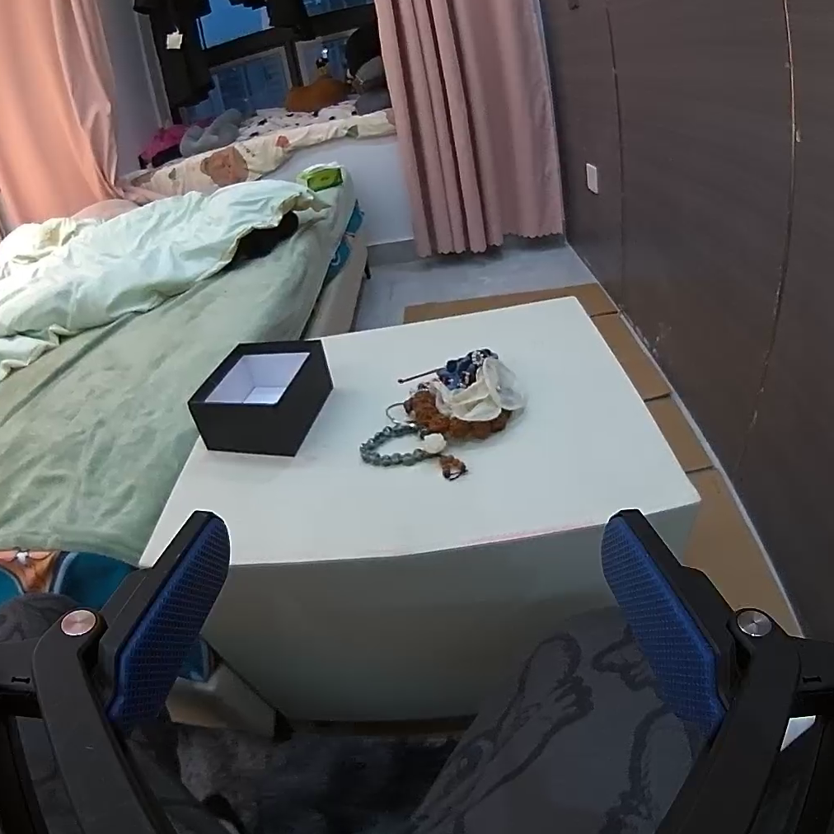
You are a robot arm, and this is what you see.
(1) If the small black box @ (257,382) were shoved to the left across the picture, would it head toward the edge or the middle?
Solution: the edge
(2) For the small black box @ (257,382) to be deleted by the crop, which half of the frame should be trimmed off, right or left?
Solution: left
